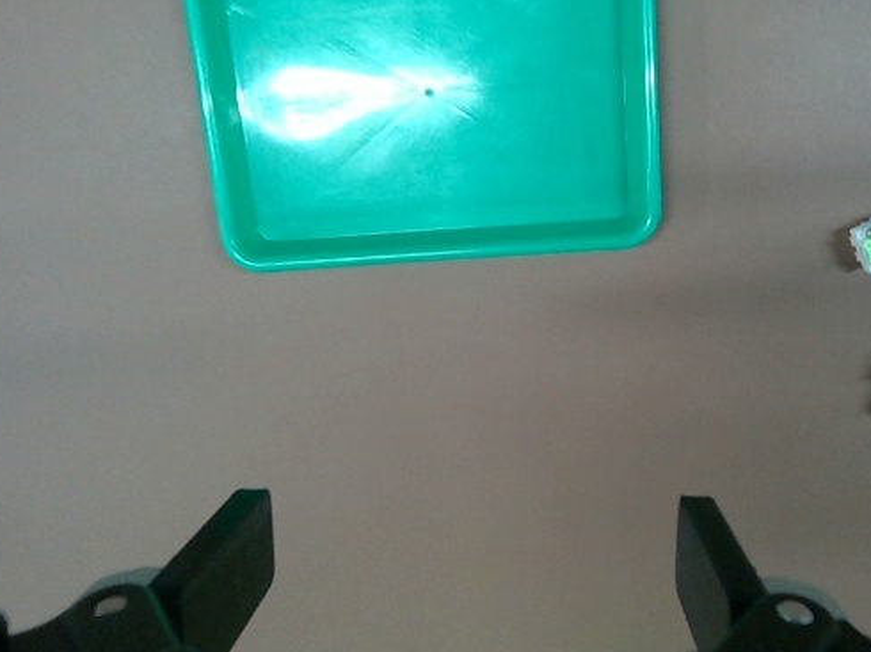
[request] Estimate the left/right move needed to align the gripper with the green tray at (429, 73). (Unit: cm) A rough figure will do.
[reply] Probably 6 centimetres left.
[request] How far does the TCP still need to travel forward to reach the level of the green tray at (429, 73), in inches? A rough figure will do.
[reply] That'd be 15 inches.
